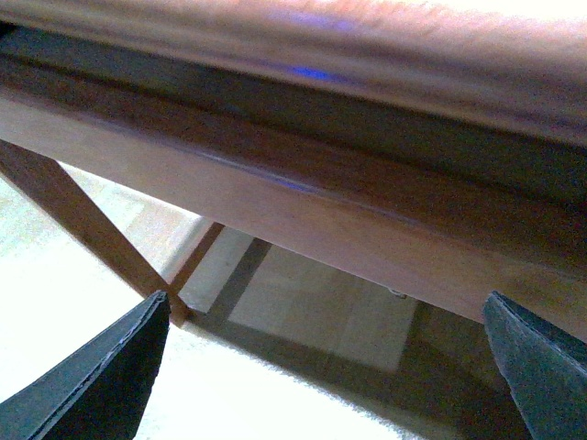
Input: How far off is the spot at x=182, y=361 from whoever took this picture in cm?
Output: 79.4 cm
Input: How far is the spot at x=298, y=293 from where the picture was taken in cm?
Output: 85.4 cm
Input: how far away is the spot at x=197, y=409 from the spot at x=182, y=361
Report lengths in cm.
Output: 10.7 cm
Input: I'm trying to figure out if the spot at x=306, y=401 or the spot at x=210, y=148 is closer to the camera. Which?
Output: The spot at x=210, y=148
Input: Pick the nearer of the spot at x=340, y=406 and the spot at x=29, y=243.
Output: The spot at x=340, y=406
